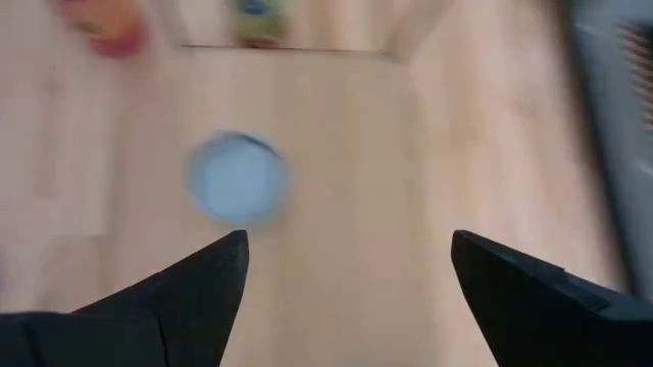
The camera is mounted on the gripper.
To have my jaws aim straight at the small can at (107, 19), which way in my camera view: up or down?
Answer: Up.
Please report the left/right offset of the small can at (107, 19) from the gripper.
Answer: 20 centimetres left.
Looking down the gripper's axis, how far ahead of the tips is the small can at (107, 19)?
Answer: Approx. 22 centimetres.
